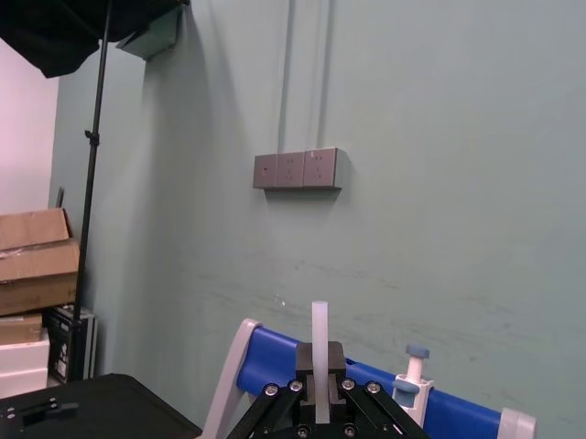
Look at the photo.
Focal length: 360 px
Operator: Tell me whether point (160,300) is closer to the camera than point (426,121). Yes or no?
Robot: no
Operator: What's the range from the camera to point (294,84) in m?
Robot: 0.924 metres, roughly.
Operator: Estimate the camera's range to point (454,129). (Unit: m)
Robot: About 0.659 metres.
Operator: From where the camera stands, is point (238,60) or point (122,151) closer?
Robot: Should be point (238,60).
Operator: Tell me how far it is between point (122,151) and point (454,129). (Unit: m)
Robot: They're about 1.405 metres apart.
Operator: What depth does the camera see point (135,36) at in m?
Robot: I'd say 1.307 metres.
